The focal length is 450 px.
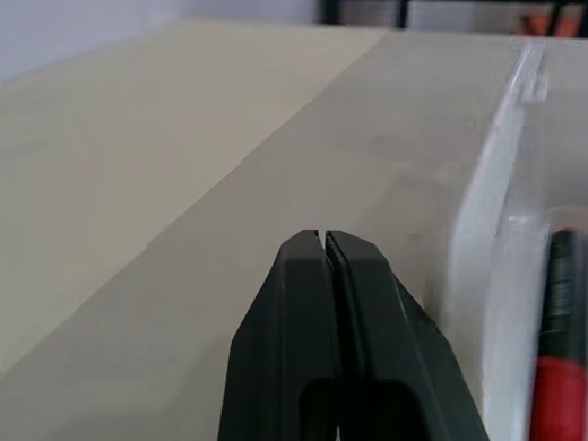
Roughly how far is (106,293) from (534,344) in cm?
18.6

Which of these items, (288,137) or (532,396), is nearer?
(532,396)

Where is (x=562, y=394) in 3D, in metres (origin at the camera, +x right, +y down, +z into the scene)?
(0.084, 0.054, 0.138)

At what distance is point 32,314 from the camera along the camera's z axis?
8.21 inches

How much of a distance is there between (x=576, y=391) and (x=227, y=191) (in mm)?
207

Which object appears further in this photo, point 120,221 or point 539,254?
point 120,221

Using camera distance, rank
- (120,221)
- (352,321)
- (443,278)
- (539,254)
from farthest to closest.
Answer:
(120,221)
(539,254)
(443,278)
(352,321)

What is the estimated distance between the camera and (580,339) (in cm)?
15.4

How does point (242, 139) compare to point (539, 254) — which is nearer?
point (539, 254)

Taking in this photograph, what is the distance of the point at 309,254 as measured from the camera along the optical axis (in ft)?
0.262

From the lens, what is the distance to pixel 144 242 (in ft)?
0.816

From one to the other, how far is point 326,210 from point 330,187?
0.027m

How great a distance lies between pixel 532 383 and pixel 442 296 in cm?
8.1

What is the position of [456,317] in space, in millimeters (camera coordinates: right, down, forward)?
(36, 22, 100)

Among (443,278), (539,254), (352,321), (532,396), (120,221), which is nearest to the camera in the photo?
(352,321)

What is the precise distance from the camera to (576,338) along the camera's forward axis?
153 mm

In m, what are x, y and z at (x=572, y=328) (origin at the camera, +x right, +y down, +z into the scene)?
(0.098, 0.038, 0.157)

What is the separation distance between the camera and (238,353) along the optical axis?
0.217ft

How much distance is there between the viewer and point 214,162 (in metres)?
0.322

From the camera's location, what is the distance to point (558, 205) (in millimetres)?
225

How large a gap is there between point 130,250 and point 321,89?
0.263 metres

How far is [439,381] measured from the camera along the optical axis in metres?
0.061

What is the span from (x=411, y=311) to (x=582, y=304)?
0.436ft
